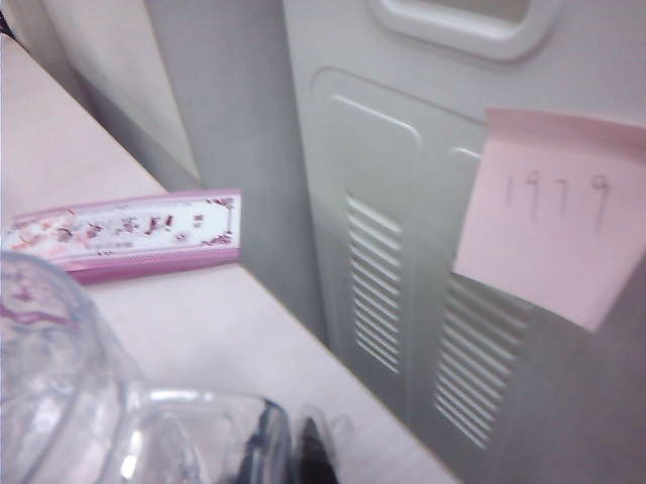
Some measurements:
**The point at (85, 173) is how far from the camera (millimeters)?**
about 306 millimetres

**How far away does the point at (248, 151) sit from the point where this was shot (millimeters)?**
about 334 millimetres

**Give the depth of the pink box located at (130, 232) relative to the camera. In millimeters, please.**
about 246 millimetres

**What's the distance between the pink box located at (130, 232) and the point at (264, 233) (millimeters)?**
about 147 millimetres

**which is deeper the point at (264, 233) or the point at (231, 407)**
the point at (264, 233)

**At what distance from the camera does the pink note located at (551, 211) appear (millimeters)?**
about 180 millimetres

